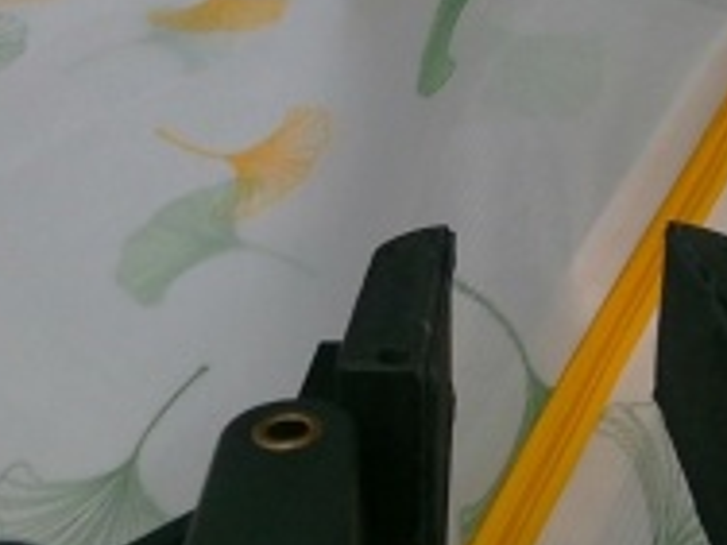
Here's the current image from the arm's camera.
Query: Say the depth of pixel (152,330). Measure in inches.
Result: ~9.3 inches
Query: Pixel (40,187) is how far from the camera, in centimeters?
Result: ~27.9 centimeters
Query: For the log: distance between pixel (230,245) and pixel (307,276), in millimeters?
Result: ~27 millimeters
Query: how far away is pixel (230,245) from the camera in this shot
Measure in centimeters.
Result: ~25.4 centimeters
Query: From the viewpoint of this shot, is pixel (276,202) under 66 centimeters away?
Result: yep
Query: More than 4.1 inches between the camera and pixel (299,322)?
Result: yep
